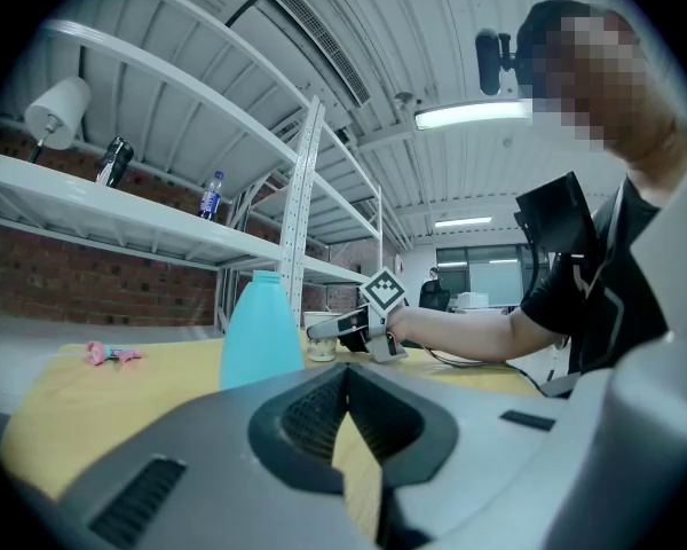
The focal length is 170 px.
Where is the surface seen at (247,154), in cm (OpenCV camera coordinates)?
(-40.9, -51.6, 60.2)

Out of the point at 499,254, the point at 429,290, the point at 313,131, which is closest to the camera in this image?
the point at 313,131

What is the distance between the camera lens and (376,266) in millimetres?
2356

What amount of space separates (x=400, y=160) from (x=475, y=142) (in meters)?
1.07

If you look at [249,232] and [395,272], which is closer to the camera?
[249,232]

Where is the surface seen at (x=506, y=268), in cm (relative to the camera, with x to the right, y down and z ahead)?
(440.8, -19.5, 361.2)

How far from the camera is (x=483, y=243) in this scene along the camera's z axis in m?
3.97

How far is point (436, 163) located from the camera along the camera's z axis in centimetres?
209.0

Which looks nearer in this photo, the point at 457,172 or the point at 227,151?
the point at 227,151

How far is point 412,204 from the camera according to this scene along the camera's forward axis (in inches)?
128.39

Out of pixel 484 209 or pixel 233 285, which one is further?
pixel 484 209

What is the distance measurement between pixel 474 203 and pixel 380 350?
12.097 ft

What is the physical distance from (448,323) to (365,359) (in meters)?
0.17

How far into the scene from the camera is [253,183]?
800 mm

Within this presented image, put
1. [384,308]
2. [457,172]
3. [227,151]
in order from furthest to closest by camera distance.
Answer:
[457,172] → [227,151] → [384,308]

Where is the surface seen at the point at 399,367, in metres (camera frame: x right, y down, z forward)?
(0.097, 0.162, 0.272)

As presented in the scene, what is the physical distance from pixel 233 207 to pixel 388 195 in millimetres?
2822

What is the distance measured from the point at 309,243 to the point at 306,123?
1.08 metres

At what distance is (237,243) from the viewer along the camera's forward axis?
0.44 meters

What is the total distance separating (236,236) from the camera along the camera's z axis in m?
0.43

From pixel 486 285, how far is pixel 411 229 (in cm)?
257.8

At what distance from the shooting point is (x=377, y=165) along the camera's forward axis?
231.7 cm

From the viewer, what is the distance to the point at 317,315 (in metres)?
0.31
